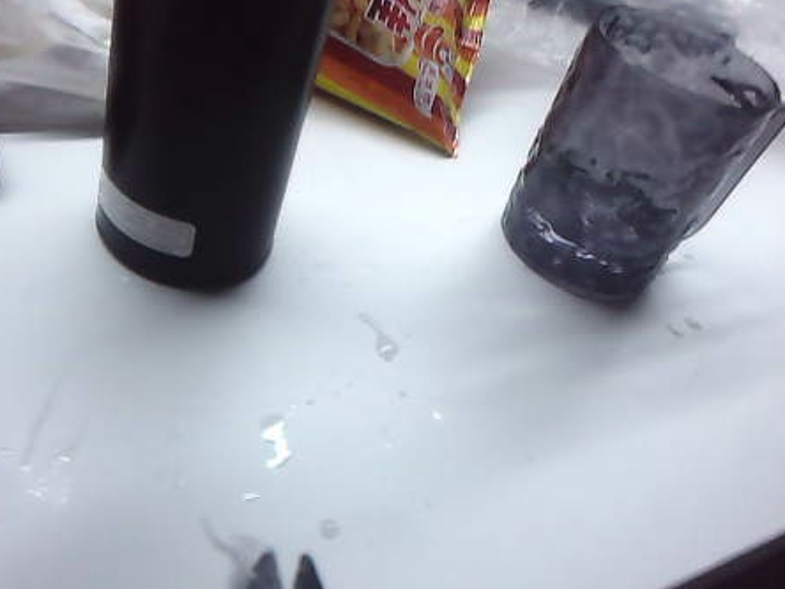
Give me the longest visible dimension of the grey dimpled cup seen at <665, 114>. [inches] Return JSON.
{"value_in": 4.9}
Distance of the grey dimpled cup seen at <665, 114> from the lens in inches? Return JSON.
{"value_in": 11.4}
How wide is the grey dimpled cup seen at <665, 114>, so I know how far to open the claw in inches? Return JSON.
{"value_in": 3.2}
